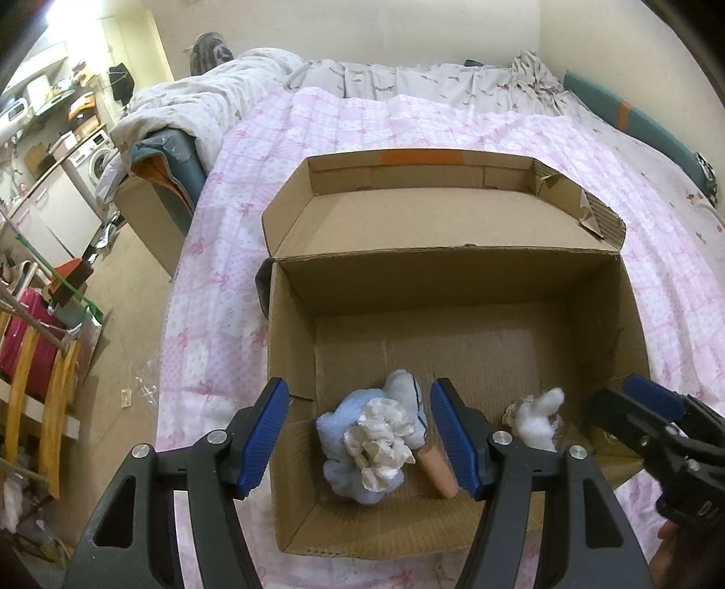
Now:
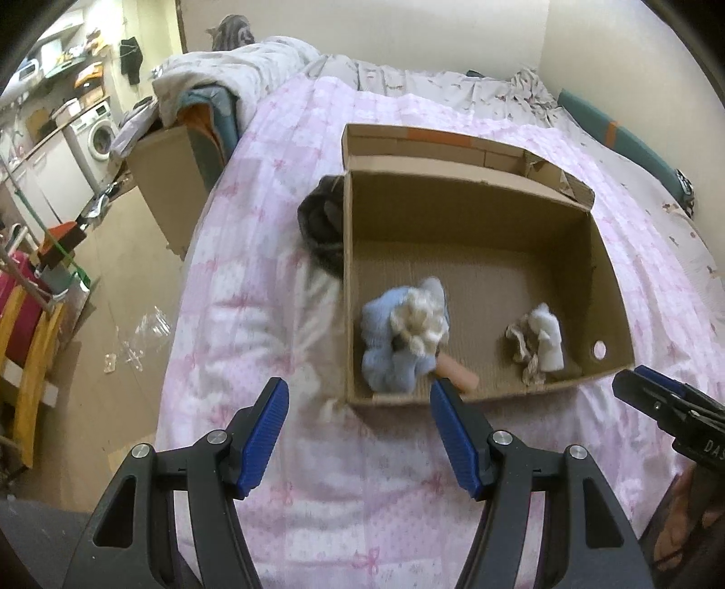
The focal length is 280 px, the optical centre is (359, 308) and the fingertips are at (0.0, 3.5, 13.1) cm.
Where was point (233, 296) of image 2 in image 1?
[199, 383]
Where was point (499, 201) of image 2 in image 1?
[495, 260]
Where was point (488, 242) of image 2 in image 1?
[487, 300]
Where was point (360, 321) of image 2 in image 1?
[316, 433]
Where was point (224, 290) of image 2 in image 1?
[191, 374]
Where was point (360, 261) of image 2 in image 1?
[324, 345]
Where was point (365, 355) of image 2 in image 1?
[325, 466]
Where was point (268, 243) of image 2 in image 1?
[231, 317]
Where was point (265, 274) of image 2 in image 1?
[228, 357]
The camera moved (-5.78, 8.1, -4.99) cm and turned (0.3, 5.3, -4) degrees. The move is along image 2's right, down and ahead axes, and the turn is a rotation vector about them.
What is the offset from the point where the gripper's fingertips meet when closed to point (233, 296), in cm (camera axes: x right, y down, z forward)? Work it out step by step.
Same point in image 1: (199, 383)
Lens distortion: too large to triangulate
Depth ≈ 28.9 cm
Right of the camera ≈ -14.1 cm
Down from the camera ≈ -1.3 cm
Offset = (right, down, depth) - fingertips = (-14.1, -1.3, 28.9) - (0.0, 3.5, 13.1) = (-14.1, -4.8, 15.8) cm
Between the fingers? no
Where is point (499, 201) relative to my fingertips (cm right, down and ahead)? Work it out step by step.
Same point in image 1: (495, 260)
Lens distortion: too large to triangulate
Depth ≈ 23.7 cm
Right of the camera ≈ 13.8 cm
Down from the camera ≈ -10.5 cm
Offset = (right, down, depth) - fingertips = (13.8, -10.5, 23.7) - (0.0, 3.5, 13.1) = (13.8, -14.0, 10.6) cm
Between the fingers? no
